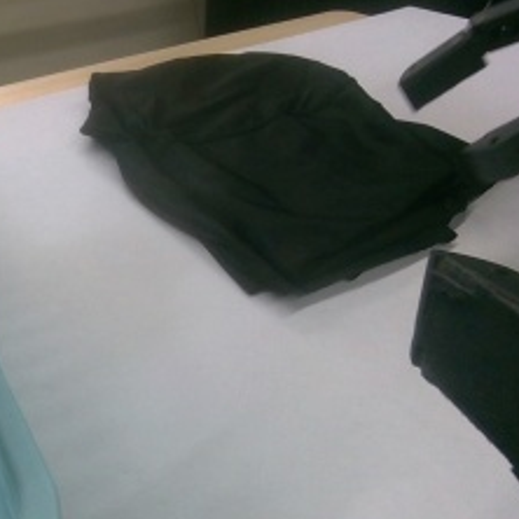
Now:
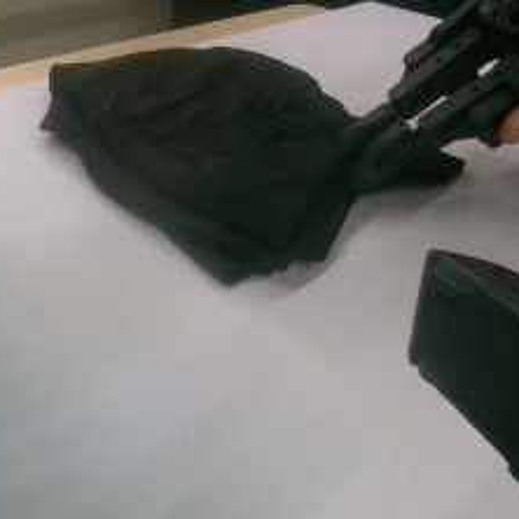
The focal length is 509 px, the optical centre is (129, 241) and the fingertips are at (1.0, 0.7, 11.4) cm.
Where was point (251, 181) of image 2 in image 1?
[289, 183]
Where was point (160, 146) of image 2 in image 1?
[197, 150]
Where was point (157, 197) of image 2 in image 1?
[195, 200]
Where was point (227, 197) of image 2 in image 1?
[265, 200]
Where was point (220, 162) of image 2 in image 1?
[258, 164]
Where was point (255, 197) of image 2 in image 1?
[293, 200]
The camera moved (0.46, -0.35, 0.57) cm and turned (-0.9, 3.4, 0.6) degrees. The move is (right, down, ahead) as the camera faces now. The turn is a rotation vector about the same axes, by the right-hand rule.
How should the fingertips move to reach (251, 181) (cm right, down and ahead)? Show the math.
Same point in image 1: (289, 183)
Lens distortion: small
Without the rotation = (289, 183) rotated by (0.9, -3.4, -0.6) degrees = (256, 174)
Disparity in y = 174 - 181 = -7 px, too small to triangulate
Depth by eye: about 26.9 cm
Right of the camera = (x - centre x) * depth / focal length = (251 - 129) * 26.9 / 509 = 6.4 cm
Down from the camera = (y - centre y) * depth / focal length = (181 - 241) * 26.9 / 509 = -3.2 cm
Offset = (right, down, depth) - fingertips = (6.4, -3.2, 26.9) - (1.0, 0.7, 11.4) = (5.4, -3.9, 15.5) cm
Between the fingers? no
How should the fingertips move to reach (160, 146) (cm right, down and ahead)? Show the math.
Same point in image 1: (197, 150)
Lens distortion: small
Without the rotation = (197, 150) rotated by (0.9, -3.4, -0.6) degrees = (166, 142)
Disparity in x = 166 - 160 = 6 px, too small to triangulate
Depth by eye: about 30.2 cm
Right of the camera = (x - centre x) * depth / focal length = (160 - 129) * 30.2 / 509 = 1.8 cm
Down from the camera = (y - centre y) * depth / focal length = (146 - 241) * 30.2 / 509 = -5.6 cm
Offset = (right, down, depth) - fingertips = (1.8, -5.6, 30.2) - (1.0, 0.7, 11.4) = (0.8, -6.3, 18.8) cm
Between the fingers? no
